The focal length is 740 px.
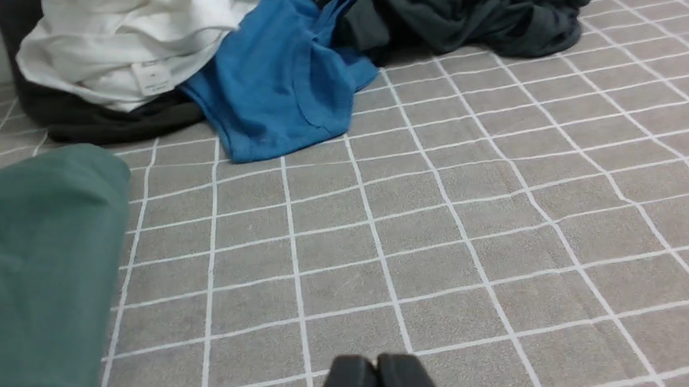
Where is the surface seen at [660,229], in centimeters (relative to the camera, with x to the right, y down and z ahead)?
(17.2, 2.0, 40.1)

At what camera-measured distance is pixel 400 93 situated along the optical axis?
607mm

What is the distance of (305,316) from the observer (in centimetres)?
37.8

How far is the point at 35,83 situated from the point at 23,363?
33.8 cm

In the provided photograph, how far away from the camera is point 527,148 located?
1.639 ft

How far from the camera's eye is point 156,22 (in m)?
0.583

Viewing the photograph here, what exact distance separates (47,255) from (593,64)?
1.445 ft

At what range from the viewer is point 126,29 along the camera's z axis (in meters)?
0.582

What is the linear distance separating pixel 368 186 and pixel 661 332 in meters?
0.209

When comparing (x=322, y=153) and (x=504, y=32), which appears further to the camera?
(x=504, y=32)

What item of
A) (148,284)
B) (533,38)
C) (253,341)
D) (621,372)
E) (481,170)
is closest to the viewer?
(621,372)

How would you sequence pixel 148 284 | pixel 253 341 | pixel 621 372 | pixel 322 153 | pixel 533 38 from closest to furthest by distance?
pixel 621 372
pixel 253 341
pixel 148 284
pixel 322 153
pixel 533 38

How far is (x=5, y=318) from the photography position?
0.350 meters

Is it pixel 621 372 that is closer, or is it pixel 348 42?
pixel 621 372

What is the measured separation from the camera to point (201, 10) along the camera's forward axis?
0.578m

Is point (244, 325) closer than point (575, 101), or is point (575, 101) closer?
point (244, 325)

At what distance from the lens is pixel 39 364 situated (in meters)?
0.321

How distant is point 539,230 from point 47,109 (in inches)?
15.95

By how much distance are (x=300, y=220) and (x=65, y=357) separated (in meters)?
0.172

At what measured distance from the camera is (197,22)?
0.577 m

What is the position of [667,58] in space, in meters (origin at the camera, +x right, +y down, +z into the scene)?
(0.258, -0.108, 0.593)

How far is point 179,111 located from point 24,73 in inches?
5.04

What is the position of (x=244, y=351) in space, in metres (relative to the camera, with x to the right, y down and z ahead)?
(-0.049, 0.078, 0.361)
